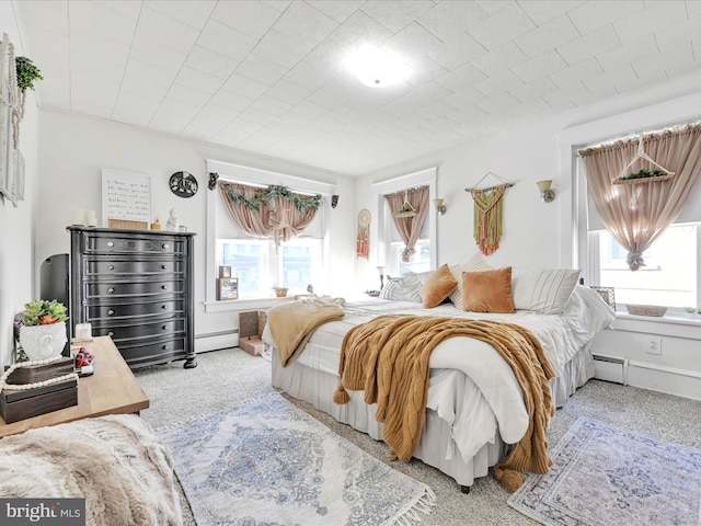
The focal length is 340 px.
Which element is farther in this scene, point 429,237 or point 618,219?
point 429,237

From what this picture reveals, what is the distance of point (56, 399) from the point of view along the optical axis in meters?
1.17

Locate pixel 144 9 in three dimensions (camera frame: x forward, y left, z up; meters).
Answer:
(2.02, 1.24, 1.52)

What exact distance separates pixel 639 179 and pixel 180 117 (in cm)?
442

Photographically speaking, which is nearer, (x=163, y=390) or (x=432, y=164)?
(x=163, y=390)

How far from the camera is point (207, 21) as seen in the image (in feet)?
6.92

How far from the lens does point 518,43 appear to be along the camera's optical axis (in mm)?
2307

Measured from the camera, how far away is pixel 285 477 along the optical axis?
178 cm

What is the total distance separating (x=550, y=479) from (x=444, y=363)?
84 centimetres

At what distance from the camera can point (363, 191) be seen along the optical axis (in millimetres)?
5676

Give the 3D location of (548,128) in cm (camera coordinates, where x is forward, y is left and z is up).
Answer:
(353, -207, 141)

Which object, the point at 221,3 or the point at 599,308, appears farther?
the point at 599,308

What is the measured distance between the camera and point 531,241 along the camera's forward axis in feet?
12.0

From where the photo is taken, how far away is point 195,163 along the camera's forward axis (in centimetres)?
418

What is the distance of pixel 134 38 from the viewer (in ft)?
7.48

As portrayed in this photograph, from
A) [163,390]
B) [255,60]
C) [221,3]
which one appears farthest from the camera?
[163,390]

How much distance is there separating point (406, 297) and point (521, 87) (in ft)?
7.55

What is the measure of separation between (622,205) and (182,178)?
4648 mm

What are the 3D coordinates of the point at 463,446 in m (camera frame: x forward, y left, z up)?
(1.58, -0.53, -0.86)

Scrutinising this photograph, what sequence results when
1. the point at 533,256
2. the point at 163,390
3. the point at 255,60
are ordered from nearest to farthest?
1. the point at 255,60
2. the point at 163,390
3. the point at 533,256

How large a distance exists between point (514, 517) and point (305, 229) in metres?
4.38

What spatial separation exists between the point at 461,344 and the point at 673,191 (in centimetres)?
262

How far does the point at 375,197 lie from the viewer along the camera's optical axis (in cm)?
545
